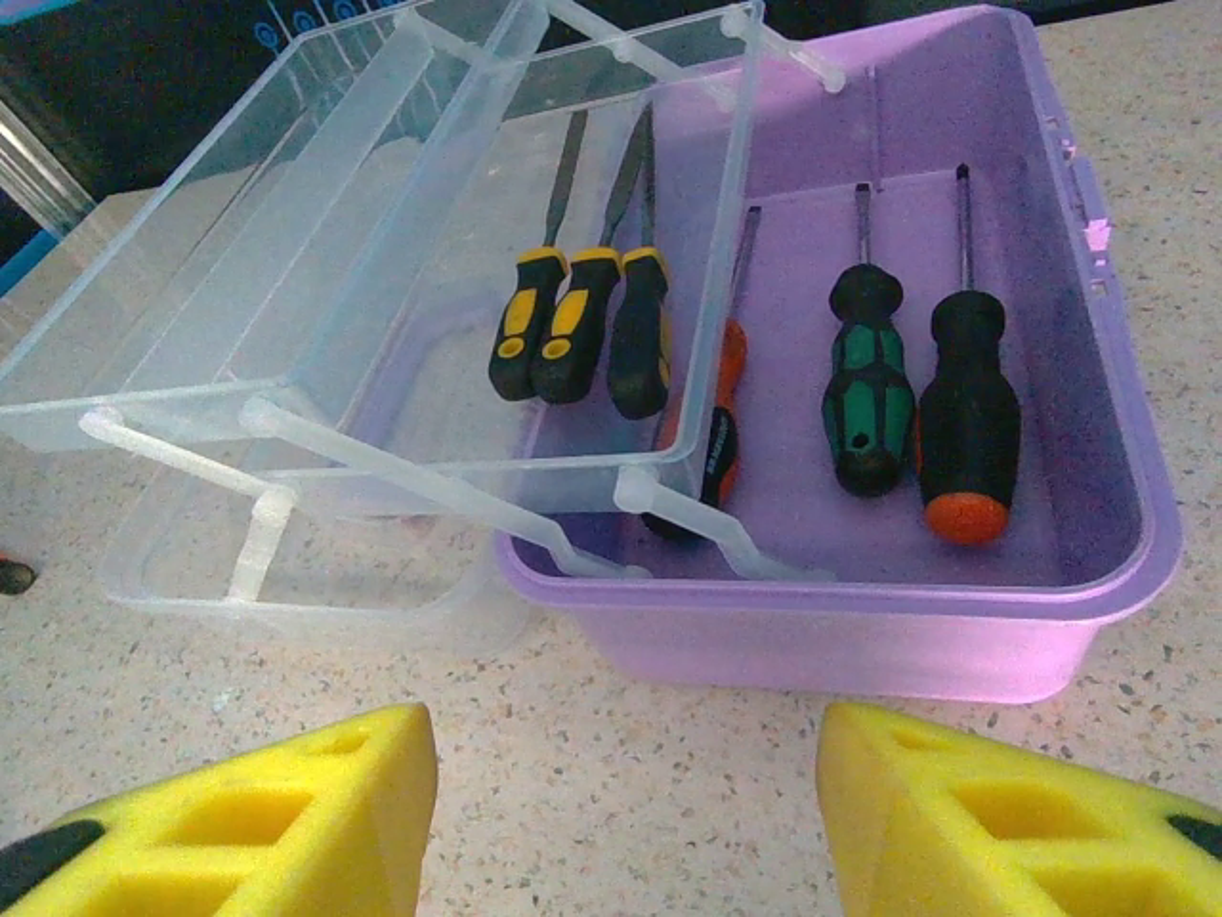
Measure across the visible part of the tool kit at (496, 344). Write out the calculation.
True span ≈ 30.7 cm
Opposite edges: (30, 337), (1133, 355)
Span in the image = √((1133 - 30)² + (355 - 337)²) = 1103 px
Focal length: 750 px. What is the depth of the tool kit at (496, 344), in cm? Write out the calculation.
Distance from the camera = focal length × true span / span in the image = 750 × 30.7 / 1103 = 20.9 cm
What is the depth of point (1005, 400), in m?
0.229
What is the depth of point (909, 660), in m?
0.183
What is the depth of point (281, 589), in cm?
31.2
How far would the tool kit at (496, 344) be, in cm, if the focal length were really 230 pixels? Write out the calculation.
Distance from the camera = focal length × true span / span in the image = 230 × 30.7 / 1103 = 6.4 cm
